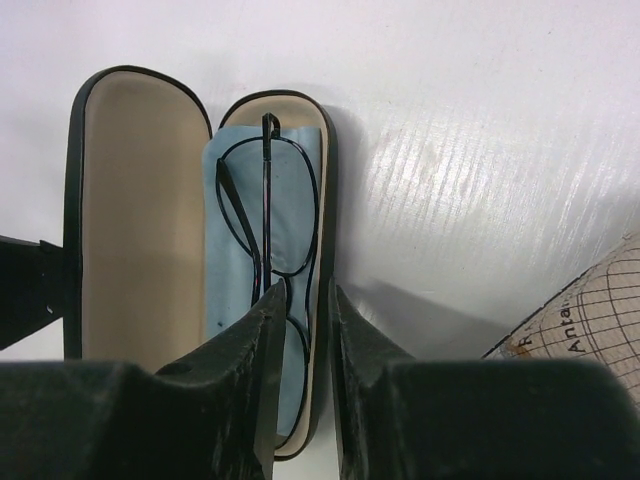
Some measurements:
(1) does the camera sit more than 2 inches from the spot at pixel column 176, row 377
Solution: yes
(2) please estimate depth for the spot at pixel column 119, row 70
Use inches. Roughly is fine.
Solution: about 6 inches
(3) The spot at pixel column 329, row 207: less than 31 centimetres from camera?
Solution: yes
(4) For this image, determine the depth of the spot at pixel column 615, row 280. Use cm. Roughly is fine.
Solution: about 9 centimetres
